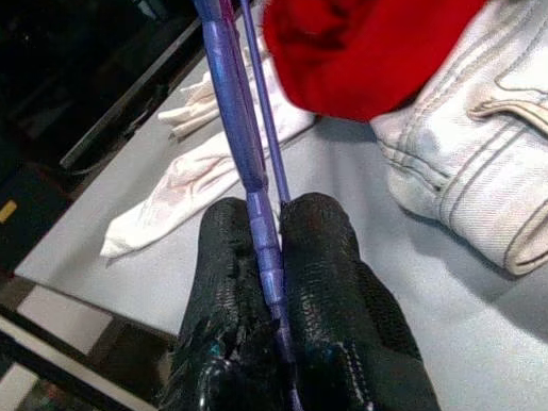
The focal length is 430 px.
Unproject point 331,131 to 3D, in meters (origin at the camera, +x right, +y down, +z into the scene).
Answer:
(0.044, -0.057, 0.331)

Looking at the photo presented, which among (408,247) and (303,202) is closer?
(303,202)

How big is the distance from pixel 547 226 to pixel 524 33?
0.309ft

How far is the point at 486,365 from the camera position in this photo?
0.16m

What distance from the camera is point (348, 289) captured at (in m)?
0.07

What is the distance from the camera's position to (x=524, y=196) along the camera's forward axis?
0.16 meters

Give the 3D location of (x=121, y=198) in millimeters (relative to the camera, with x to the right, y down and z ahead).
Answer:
(-199, -9, 554)

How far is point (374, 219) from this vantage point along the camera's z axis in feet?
0.77

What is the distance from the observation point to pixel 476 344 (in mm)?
164

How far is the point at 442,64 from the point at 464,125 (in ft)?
0.15

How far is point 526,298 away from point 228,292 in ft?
0.48

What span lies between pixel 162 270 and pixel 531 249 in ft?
0.90

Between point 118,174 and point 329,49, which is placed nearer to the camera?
point 329,49

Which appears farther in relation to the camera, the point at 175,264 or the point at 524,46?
the point at 175,264

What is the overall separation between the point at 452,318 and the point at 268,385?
13.5 cm

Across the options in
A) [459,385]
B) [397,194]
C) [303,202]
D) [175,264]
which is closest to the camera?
[303,202]

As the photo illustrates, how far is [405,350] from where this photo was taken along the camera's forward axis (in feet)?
0.20

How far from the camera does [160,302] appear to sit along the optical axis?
1.083ft

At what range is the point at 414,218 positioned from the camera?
8.79 inches

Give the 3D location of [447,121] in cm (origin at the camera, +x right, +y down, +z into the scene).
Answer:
(7.7, -3.7, 19.3)

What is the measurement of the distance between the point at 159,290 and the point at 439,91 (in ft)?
0.82

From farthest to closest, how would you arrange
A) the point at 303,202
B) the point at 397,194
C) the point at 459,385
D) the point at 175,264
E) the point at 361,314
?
1. the point at 175,264
2. the point at 397,194
3. the point at 459,385
4. the point at 303,202
5. the point at 361,314

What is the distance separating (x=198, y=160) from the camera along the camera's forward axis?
16.32 inches
